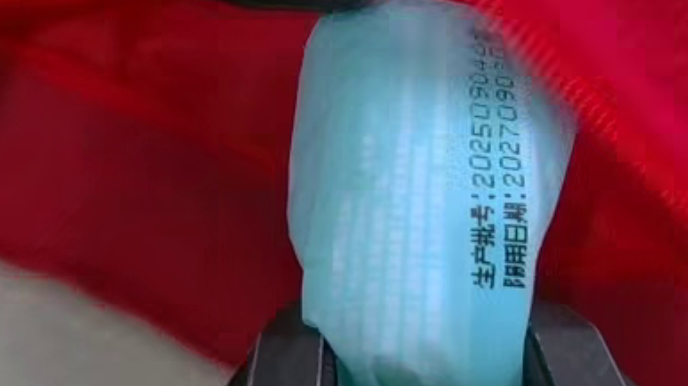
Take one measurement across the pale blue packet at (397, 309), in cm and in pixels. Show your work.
Physical size ≈ 2.4 cm
Edge pixels: (302, 300), (528, 323)
Apparent size = √((528 - 302)² + (323 - 300)²) = 227 px
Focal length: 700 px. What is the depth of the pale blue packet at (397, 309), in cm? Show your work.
Depth = focal length × physical size / apparent size = 700 × 2.4 / 227 = 7.4 cm
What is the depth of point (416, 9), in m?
0.087
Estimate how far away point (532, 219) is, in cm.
7.5
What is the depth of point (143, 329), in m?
0.125
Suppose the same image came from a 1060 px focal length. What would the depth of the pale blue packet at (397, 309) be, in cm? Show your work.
Depth = focal length × physical size / apparent size = 1060 × 2.4 / 227 = 11.2 cm
